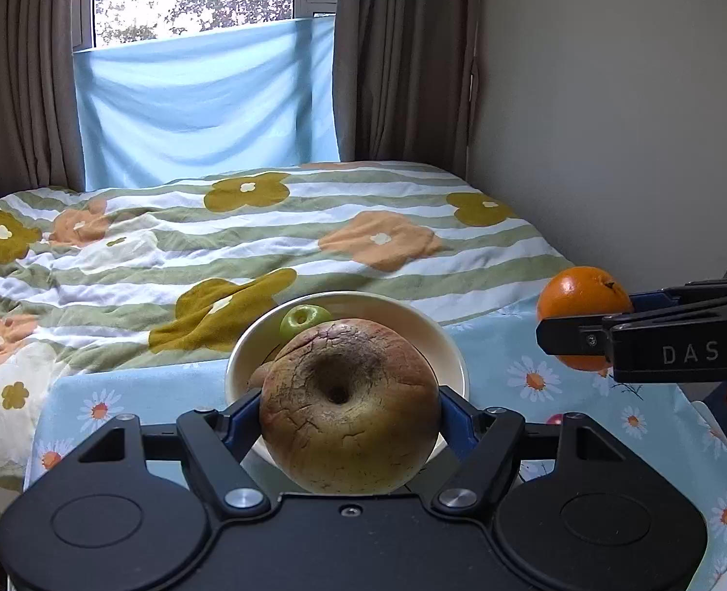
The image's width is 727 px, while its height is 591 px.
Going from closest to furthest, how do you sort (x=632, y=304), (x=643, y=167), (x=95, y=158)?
1. (x=632, y=304)
2. (x=643, y=167)
3. (x=95, y=158)

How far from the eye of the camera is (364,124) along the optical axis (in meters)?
1.386

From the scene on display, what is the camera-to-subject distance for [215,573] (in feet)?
0.129

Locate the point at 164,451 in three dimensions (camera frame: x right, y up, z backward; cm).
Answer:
(-5.6, -4.3, -8.4)

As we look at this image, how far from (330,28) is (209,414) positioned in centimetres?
157.1

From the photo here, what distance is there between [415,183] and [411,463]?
3.779 ft

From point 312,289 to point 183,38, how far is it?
48.09 inches

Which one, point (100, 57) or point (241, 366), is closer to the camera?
point (241, 366)

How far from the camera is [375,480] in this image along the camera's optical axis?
0.107 metres

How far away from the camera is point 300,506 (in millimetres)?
59

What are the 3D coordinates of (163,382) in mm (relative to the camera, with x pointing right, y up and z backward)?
(-190, -82, -301)

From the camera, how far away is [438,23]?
1.107 meters

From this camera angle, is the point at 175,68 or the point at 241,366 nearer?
the point at 241,366

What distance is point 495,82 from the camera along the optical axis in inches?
44.38

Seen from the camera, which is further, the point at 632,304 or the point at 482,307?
the point at 482,307

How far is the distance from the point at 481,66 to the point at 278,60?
80.7 cm

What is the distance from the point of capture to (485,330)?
38.4 cm

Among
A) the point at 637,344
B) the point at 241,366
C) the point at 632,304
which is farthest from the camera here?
the point at 241,366

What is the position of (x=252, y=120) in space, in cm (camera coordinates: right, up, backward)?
(-45.2, 73.3, -133.3)

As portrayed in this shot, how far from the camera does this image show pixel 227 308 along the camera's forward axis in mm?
624

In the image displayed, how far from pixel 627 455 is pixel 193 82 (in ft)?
5.224

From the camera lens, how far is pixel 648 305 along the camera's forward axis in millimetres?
163

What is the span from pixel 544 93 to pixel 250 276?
103.8 centimetres
